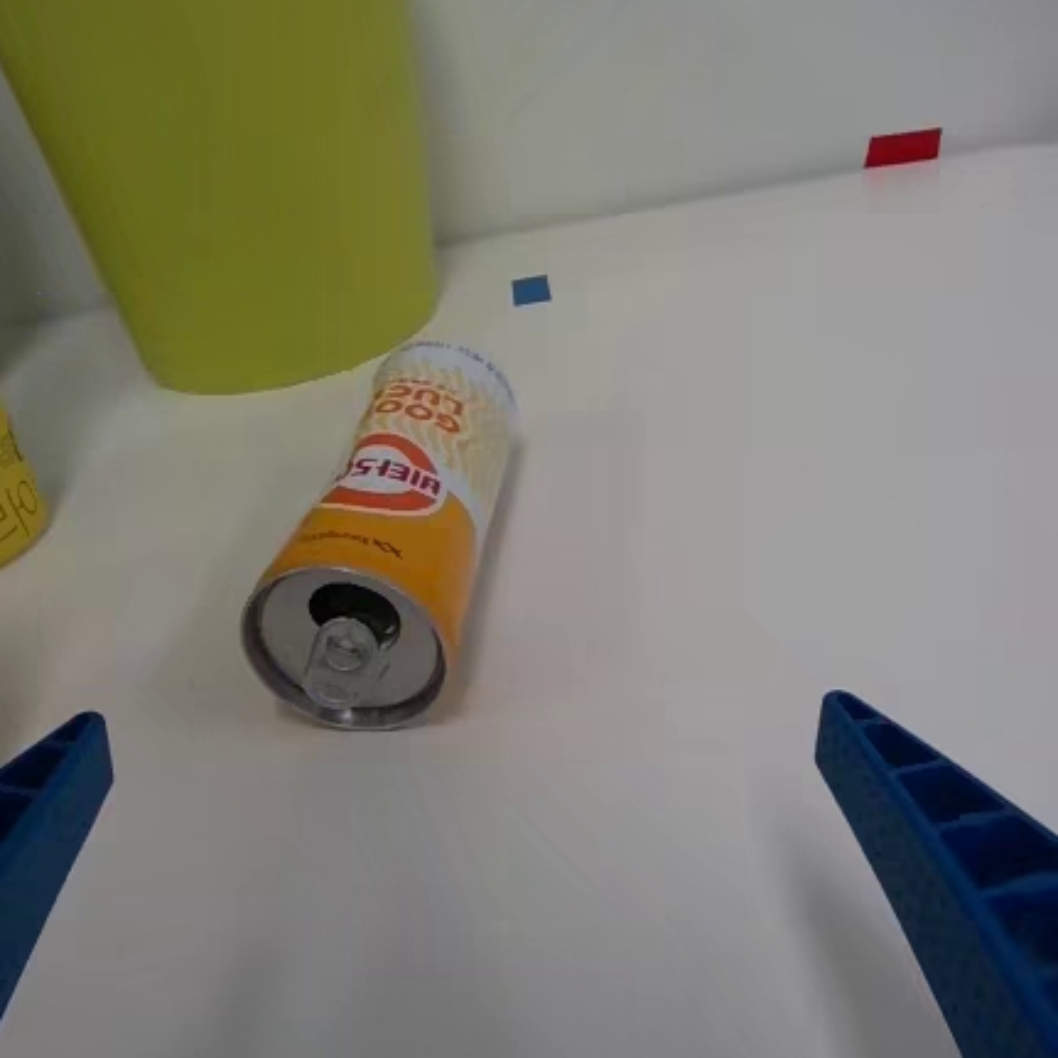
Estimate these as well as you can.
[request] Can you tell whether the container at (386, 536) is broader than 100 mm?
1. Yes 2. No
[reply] 2. No
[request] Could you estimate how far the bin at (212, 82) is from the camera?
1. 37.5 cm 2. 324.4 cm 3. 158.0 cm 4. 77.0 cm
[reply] 1. 37.5 cm
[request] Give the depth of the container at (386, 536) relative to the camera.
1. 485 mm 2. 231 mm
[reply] 2. 231 mm
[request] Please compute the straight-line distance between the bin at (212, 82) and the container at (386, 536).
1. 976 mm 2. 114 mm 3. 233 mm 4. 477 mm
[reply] 3. 233 mm
